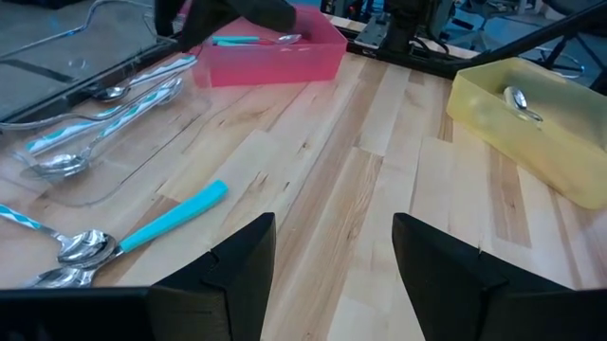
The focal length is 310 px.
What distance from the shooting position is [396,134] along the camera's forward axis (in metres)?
0.444

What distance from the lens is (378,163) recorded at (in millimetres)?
396

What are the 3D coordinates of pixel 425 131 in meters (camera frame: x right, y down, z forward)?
(0.177, -0.063, 0.458)

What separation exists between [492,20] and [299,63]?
3.216 metres

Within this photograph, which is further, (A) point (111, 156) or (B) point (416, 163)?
(B) point (416, 163)

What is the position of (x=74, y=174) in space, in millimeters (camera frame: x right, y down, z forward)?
(-247, 1, 324)

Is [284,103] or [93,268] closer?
[93,268]

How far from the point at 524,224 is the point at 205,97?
448 millimetres

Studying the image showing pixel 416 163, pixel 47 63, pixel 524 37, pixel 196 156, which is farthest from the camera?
pixel 524 37

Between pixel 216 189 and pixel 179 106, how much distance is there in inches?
7.08

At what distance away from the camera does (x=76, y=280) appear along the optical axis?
0.777ft

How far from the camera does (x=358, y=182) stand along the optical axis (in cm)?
36.6

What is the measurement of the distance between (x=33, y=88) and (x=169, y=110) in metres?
0.172

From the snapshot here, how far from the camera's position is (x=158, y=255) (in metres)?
0.273

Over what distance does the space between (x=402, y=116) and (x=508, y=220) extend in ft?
0.693

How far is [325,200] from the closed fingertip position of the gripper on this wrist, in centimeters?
23.2

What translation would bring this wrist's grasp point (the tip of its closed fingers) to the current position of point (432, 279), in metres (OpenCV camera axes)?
(0.022, 0.008, -0.031)

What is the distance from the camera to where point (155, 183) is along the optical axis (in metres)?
0.330

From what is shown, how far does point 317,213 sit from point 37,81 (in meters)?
0.421

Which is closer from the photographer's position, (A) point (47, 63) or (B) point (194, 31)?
(B) point (194, 31)

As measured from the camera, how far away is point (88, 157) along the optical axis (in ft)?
1.124

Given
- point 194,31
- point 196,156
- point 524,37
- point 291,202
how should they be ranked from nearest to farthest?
1. point 194,31
2. point 291,202
3. point 196,156
4. point 524,37

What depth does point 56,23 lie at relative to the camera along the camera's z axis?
7.751 feet

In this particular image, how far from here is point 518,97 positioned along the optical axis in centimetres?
52.6

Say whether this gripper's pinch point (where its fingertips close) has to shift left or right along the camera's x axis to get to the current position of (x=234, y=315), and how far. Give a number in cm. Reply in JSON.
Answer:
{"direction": "left", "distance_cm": 2.5}

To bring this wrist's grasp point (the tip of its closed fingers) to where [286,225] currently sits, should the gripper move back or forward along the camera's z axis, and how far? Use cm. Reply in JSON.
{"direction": "forward", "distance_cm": 20.2}

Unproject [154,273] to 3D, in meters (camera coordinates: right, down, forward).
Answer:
(-0.130, 0.085, 0.260)
